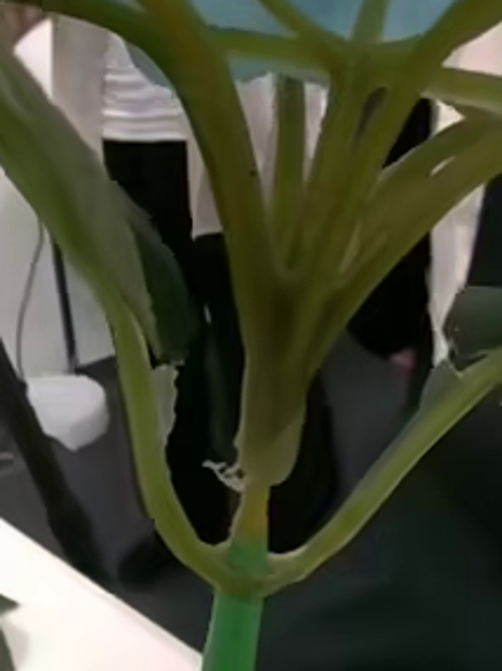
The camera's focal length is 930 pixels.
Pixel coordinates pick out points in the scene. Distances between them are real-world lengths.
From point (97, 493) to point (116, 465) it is 15 centimetres.
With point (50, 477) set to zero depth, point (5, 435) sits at 126 centimetres.
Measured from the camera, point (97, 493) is 223 centimetres away.
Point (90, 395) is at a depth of 256 centimetres.
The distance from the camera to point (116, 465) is 236 centimetres.
